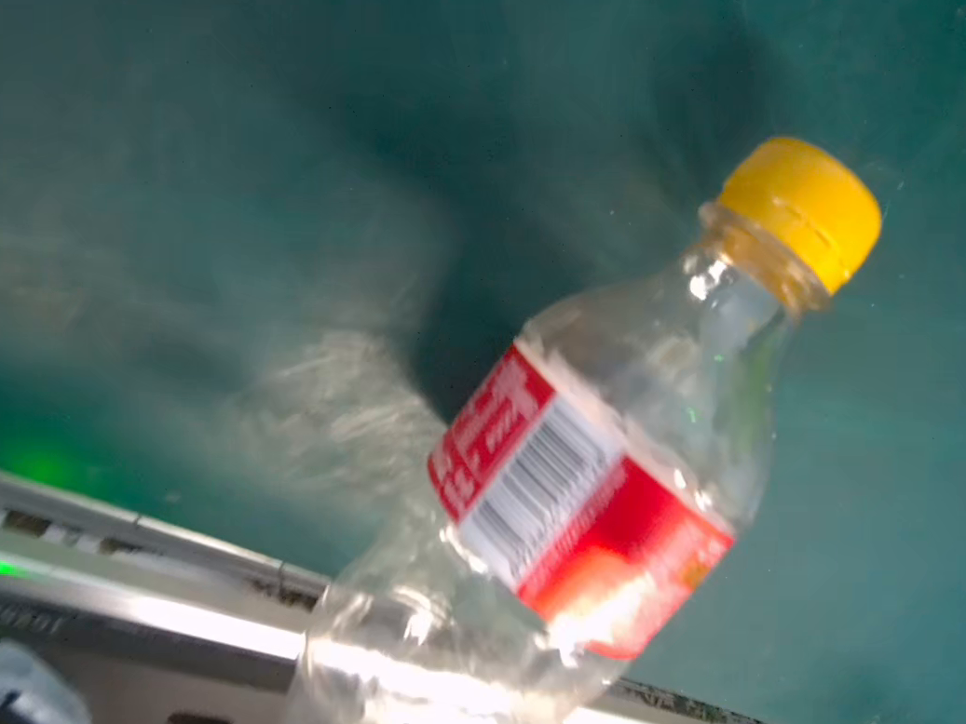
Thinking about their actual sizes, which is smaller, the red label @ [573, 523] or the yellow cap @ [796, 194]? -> the yellow cap
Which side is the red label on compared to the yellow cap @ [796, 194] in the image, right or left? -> left
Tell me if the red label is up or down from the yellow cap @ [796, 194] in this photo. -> down
